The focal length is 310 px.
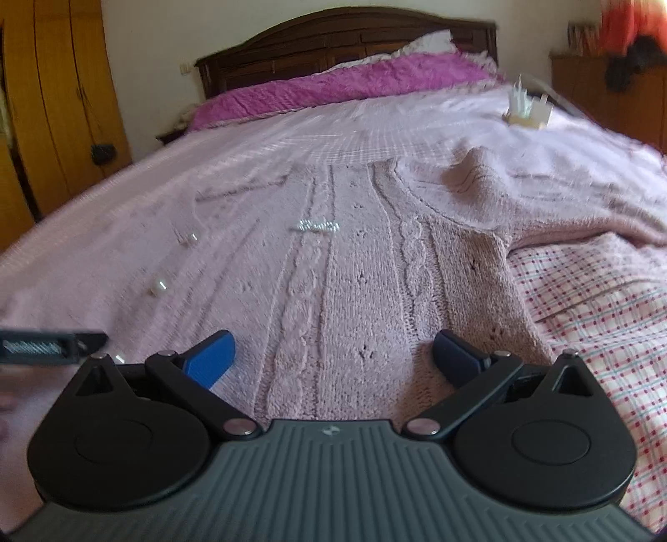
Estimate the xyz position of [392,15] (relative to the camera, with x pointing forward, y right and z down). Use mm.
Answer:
(1610, 394, -1668)

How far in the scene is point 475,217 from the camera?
218 mm

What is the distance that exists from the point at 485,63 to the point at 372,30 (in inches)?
31.10

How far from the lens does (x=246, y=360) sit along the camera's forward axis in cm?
14.5

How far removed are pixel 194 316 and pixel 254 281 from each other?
0.149 feet

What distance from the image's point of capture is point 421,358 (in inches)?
5.20

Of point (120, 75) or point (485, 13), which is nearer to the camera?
point (485, 13)

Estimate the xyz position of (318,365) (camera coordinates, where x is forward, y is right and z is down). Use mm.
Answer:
(137, -7, 49)

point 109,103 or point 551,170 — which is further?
point 109,103

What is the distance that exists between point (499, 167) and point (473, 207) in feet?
0.24

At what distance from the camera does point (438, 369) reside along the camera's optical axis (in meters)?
0.12

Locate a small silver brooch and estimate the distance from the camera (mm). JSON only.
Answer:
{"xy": [316, 226], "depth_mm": 245}

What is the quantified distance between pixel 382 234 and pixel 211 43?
2459 millimetres

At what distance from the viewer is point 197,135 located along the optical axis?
4.231 feet

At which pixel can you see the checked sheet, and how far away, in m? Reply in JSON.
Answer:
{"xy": [591, 300], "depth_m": 0.120}

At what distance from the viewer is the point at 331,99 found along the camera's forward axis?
1381 mm

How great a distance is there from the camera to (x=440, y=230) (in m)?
0.21

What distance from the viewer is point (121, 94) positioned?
6.555 ft

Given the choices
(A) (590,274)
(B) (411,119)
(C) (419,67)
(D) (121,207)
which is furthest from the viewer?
(C) (419,67)
